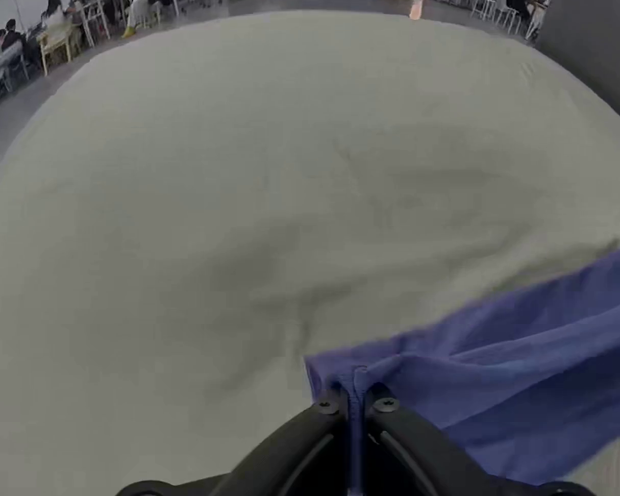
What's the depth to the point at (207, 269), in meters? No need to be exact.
0.25

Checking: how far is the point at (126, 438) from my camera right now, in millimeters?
169

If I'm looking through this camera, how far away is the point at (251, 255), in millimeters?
257

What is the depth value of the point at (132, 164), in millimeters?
344

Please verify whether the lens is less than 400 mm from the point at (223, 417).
Yep.

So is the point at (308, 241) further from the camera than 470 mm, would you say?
Nope.

